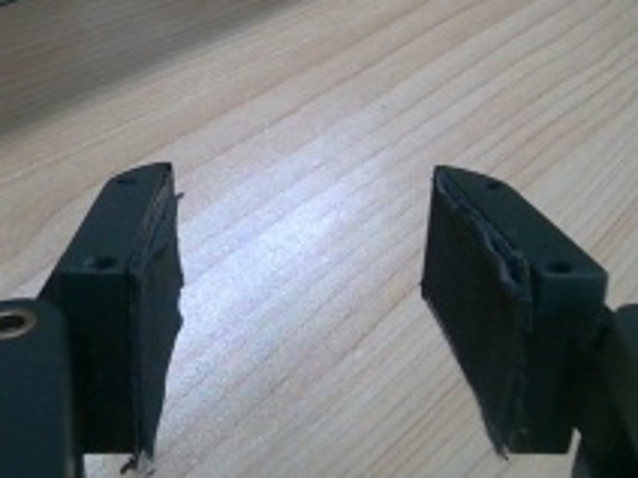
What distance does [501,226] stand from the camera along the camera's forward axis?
0.090 m

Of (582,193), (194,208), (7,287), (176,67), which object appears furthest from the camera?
(582,193)

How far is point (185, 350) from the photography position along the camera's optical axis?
0.154 m

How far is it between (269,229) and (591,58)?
15.6 cm

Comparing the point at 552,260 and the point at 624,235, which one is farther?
the point at 624,235

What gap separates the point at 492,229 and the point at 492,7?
0.635ft

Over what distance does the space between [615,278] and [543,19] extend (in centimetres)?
11.4

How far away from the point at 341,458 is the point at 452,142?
0.357 feet

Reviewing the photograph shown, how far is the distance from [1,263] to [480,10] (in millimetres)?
195

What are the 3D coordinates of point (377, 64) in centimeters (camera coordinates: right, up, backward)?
(1.9, 5.9, -22.3)

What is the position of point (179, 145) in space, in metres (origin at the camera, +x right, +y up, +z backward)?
(-0.040, 0.027, -0.183)

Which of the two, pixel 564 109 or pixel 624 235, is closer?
pixel 624 235

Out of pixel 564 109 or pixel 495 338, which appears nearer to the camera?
pixel 495 338

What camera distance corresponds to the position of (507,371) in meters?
0.085

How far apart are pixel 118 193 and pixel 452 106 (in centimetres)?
15.1

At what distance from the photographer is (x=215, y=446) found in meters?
0.145

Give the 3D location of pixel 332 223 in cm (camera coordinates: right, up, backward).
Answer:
(0.3, 0.4, -18.5)

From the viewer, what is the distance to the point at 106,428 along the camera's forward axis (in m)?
0.082

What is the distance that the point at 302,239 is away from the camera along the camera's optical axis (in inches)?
7.06

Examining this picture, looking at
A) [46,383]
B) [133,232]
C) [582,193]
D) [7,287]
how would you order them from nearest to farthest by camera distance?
1. [46,383]
2. [133,232]
3. [7,287]
4. [582,193]

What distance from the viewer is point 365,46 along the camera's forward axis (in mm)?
226

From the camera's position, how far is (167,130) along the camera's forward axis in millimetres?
185

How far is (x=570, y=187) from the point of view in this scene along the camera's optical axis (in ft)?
0.715
